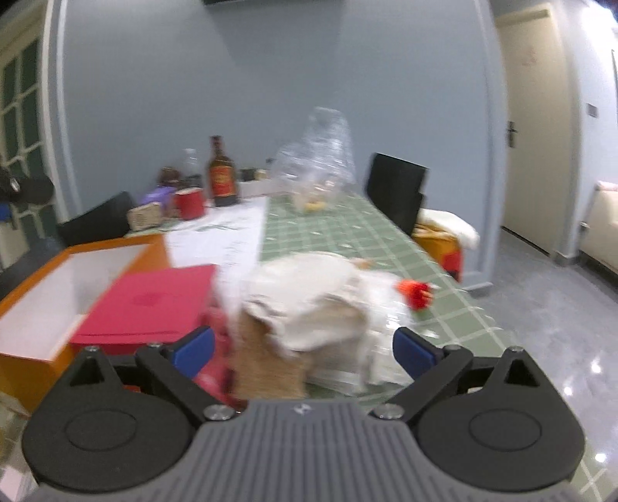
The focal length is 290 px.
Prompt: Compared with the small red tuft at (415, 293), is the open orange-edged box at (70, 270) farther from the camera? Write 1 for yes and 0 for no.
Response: 1

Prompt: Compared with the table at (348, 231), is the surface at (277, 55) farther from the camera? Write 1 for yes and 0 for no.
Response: 1

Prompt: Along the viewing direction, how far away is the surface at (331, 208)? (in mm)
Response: ~793 millimeters.

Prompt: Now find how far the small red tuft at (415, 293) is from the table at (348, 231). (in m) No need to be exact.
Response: ~0.32 meters.

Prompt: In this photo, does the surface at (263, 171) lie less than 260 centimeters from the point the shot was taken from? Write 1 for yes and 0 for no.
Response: 1

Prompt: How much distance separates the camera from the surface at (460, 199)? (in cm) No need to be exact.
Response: ~125 centimeters.

